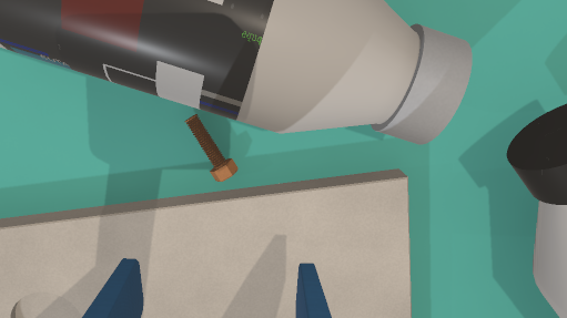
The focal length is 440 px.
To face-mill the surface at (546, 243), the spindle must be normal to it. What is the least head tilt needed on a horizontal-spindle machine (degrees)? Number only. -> 6
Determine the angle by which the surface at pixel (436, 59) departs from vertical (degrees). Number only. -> 61
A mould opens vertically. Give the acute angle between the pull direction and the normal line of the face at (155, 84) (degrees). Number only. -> 54
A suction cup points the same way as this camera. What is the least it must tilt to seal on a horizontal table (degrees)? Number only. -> 16
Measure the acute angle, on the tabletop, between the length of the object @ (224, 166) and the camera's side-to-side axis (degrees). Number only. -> 61
